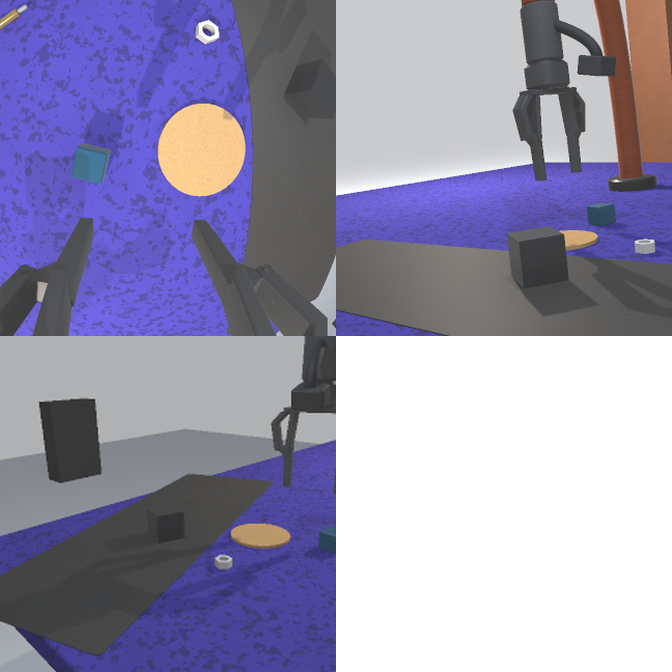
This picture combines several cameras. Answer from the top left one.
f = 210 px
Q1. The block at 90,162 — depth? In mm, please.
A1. 159mm

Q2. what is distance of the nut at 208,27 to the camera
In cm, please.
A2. 17.1cm

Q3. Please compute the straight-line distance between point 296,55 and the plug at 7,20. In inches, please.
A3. 12.1in

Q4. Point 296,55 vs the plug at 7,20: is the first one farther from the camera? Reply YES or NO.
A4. YES

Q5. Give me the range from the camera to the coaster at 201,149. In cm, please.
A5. 19.4cm

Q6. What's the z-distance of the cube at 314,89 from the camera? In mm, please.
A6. 160mm

